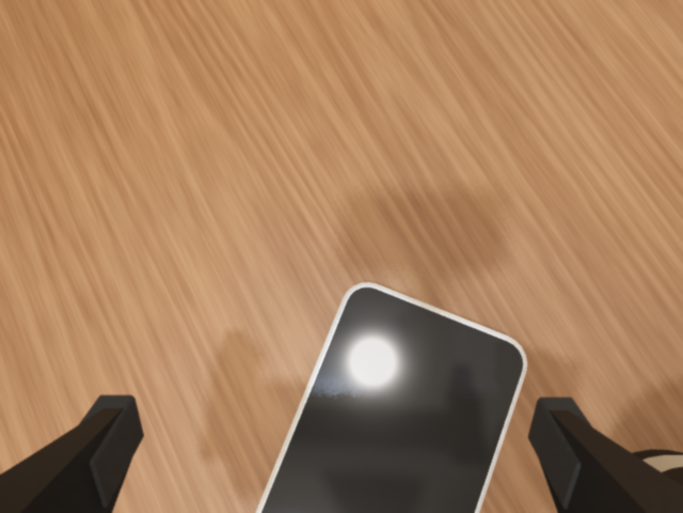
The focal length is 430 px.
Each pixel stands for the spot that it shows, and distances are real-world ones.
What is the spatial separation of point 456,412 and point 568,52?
16.3 centimetres

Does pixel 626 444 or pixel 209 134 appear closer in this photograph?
pixel 626 444

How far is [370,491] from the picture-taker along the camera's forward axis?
0.157 meters

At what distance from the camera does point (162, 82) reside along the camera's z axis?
20.4 centimetres

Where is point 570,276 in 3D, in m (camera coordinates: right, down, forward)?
(0.093, 0.008, 0.174)

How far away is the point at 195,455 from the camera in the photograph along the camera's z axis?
17.2 cm

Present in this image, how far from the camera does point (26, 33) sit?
0.215 meters

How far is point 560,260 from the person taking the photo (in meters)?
0.176

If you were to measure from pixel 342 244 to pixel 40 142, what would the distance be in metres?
0.152

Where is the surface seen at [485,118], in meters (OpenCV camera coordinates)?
(0.063, -0.061, 0.189)

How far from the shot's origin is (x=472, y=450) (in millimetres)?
157

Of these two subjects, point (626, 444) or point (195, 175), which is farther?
point (195, 175)

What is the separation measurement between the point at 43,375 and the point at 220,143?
12.6 cm

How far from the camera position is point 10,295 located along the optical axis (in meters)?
0.190

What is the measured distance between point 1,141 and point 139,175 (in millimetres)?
73

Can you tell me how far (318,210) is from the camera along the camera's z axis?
7.36 inches
